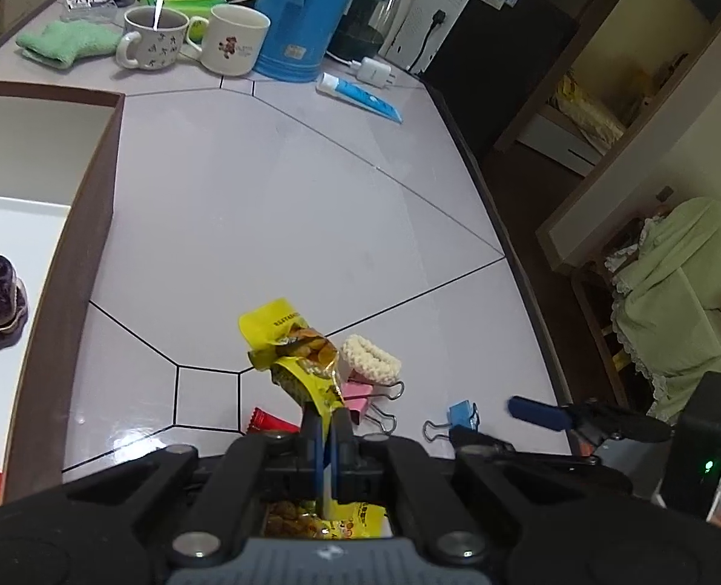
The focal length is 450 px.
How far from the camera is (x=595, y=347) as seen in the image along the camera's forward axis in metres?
1.973

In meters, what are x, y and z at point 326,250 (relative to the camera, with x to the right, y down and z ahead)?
(-0.032, -0.040, 0.424)

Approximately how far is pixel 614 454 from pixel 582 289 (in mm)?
2169

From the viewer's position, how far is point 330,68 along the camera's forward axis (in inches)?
26.73

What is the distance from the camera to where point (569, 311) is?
2.049 metres

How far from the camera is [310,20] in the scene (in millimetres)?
529

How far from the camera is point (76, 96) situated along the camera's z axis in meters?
0.241

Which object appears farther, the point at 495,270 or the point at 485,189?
the point at 485,189

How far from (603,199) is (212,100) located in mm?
1994

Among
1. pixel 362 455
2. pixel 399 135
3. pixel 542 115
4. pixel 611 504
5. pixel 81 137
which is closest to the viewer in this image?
pixel 611 504

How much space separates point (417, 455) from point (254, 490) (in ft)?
0.120

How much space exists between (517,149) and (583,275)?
50.71 inches

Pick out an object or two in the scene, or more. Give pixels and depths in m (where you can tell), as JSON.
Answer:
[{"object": "brown cardboard box", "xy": [87, 260]}, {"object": "snack pouch", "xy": [299, 354], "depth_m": 0.156}]

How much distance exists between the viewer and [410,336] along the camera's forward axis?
1.335 feet

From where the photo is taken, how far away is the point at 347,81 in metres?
0.614

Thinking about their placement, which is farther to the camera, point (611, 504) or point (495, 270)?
point (495, 270)

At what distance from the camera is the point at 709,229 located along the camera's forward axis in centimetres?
150.0

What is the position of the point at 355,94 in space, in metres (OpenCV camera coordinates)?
(-0.005, -0.292, 0.619)
